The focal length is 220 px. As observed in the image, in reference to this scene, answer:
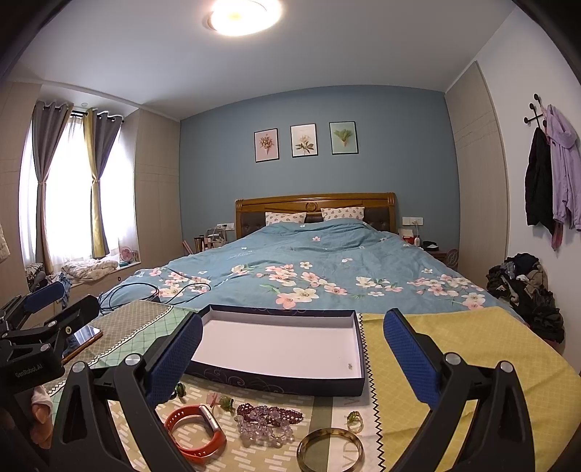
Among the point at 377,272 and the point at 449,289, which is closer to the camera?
the point at 449,289

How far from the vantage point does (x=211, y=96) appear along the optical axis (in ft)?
7.02

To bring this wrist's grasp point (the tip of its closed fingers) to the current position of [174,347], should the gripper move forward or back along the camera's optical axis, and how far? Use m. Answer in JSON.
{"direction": "back", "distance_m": 0.053}

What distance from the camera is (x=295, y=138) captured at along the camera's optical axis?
2360 mm

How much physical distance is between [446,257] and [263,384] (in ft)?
8.54

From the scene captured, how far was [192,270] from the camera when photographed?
121.1 cm

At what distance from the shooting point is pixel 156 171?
234.4 cm

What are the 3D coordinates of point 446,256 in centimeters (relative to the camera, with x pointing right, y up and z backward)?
(177.4, -6.3, -211.4)

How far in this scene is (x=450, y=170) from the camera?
2.00m

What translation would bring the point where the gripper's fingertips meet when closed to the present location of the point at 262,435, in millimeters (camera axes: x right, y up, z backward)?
(-31, -155, -43)

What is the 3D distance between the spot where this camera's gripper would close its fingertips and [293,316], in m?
0.30

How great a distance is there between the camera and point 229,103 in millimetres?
2438

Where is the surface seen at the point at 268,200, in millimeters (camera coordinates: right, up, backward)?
(-269, 585, -2499)

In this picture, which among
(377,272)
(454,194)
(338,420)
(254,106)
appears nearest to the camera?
(338,420)

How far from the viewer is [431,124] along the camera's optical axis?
6.364 feet

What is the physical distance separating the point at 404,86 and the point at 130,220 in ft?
12.05

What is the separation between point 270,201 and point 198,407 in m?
2.42

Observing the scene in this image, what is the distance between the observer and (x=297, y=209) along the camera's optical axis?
2413 millimetres

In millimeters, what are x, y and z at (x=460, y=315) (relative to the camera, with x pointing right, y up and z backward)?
(349, -133, -349)

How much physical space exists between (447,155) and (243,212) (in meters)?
2.57

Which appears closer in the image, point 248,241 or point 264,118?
point 248,241

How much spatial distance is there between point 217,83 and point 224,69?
285 millimetres

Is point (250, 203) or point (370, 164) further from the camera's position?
point (250, 203)

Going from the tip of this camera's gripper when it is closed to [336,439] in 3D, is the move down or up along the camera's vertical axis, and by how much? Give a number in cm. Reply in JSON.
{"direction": "down", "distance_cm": 15.2}

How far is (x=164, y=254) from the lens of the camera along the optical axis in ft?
8.46

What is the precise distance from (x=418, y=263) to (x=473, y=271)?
144.2cm

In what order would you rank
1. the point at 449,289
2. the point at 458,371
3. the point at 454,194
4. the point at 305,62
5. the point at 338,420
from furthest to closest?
the point at 454,194 → the point at 305,62 → the point at 449,289 → the point at 338,420 → the point at 458,371
